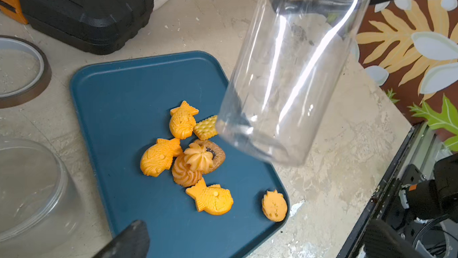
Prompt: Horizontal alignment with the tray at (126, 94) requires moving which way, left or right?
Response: Left.

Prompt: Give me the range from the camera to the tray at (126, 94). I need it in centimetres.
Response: ~32.5 centimeters.

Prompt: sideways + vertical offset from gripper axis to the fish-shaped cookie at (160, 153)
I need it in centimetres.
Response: 12.6 centimeters left; 9.3 centimeters down.

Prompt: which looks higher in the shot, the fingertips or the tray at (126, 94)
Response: The tray at (126, 94).

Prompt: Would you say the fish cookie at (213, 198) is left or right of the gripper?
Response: Left.

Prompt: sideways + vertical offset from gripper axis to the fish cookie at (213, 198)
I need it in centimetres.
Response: 5.8 centimeters left; 14.4 centimeters down.

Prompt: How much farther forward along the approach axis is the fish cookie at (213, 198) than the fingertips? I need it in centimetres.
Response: ~15.0 centimeters.

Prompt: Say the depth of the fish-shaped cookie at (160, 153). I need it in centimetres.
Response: ~29.1 centimeters.

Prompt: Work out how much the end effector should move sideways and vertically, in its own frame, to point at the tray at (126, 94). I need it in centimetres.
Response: 19.0 centimeters left; 4.3 centimeters down.

